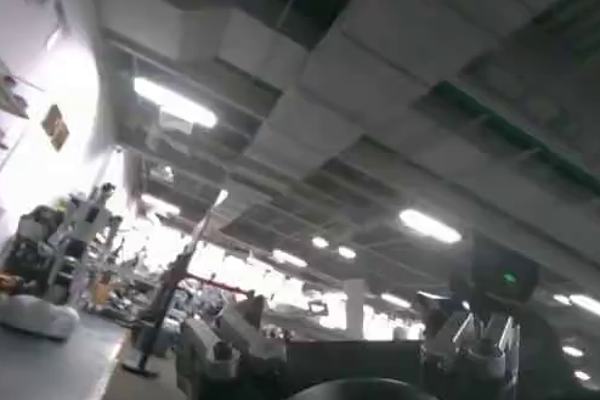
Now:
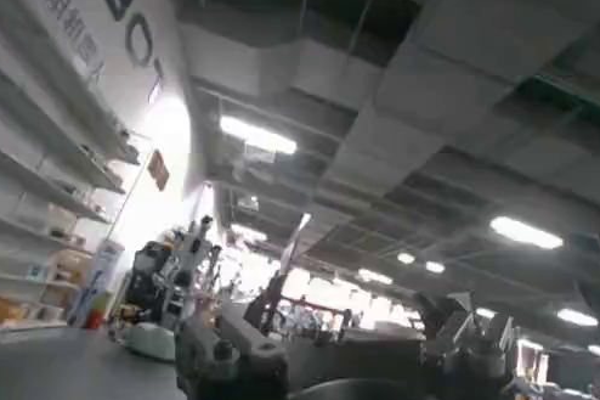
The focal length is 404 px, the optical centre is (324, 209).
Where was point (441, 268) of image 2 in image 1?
[353, 254]
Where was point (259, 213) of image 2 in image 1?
[173, 185]
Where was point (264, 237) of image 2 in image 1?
[177, 211]
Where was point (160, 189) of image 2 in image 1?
[57, 148]
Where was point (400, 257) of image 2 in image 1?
[315, 240]
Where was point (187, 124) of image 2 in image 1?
[94, 80]
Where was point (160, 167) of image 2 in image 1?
[58, 124]
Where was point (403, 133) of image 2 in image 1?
[325, 119]
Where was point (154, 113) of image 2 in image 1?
[52, 62]
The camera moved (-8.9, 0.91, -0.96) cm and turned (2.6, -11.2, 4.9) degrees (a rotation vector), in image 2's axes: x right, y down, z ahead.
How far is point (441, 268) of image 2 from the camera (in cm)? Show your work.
Match in image 1: (353, 254)
Lens distortion: small
Without the rotation = (353, 254) rotated by (-2.6, 11.2, -4.9) degrees = (440, 268)
Shift in x = 440 − 441 = -1 px, too small to triangulate
Depth ≈ 1007.6 cm
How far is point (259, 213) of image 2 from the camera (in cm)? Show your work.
Match in image 1: (173, 185)
Lens distortion: small
Without the rotation = (173, 185) rotated by (-2.6, 11.2, -4.9) degrees = (257, 213)
Shift in x = 257 − 259 = -2 px, too small to triangulate
Depth ≈ 1069.3 cm
